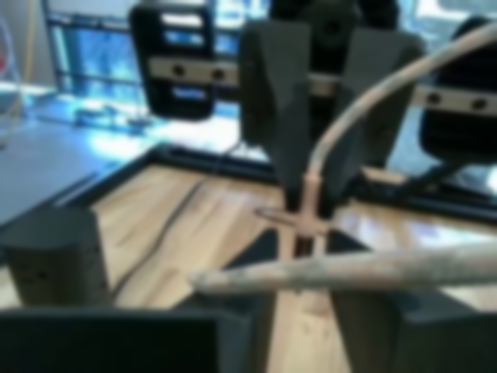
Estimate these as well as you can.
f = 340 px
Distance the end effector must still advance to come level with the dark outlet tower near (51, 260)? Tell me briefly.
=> About 11.9 cm, forward only.
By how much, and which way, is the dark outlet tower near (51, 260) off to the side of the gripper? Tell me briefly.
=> Maybe 17.5 cm left.
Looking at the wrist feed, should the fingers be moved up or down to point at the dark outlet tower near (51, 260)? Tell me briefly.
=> Direction: down.
